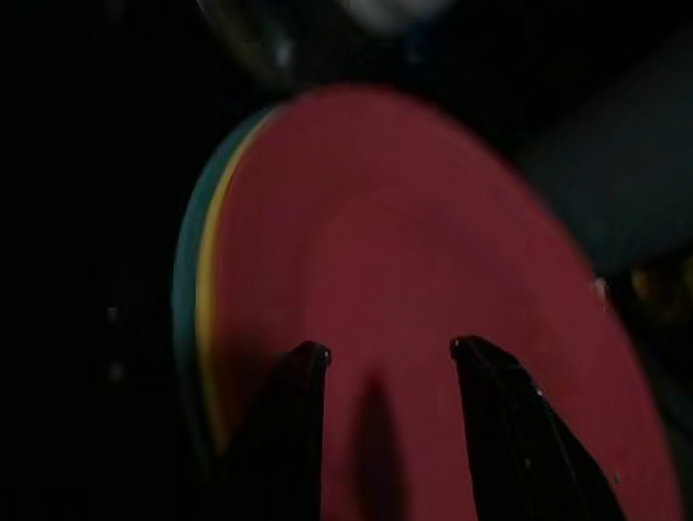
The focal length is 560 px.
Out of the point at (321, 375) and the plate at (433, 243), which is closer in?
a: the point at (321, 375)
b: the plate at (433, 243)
a
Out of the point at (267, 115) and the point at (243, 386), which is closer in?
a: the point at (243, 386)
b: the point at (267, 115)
a
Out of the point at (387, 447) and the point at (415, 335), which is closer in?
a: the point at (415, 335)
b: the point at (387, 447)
b
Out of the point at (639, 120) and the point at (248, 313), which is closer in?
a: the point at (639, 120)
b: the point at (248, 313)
b
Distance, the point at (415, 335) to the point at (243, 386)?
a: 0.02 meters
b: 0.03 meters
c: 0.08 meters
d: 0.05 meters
c
